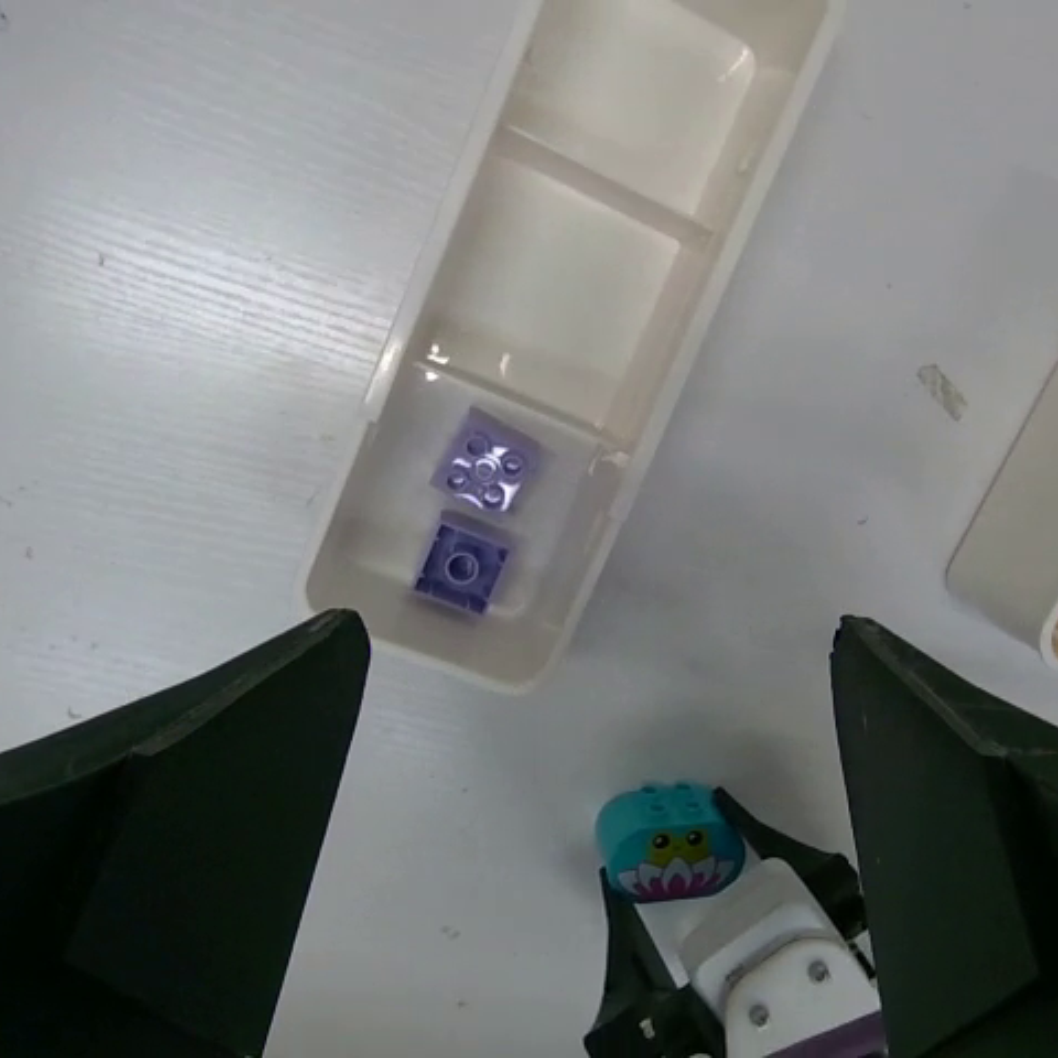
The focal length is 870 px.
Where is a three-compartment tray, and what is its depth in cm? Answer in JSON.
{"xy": [635, 122], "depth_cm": 33.4}
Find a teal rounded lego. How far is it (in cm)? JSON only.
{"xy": [666, 843], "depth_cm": 37.4}
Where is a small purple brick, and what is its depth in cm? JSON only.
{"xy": [490, 463], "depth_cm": 33.8}
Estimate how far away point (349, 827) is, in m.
0.38
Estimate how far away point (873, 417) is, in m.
0.38
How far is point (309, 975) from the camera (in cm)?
39.3
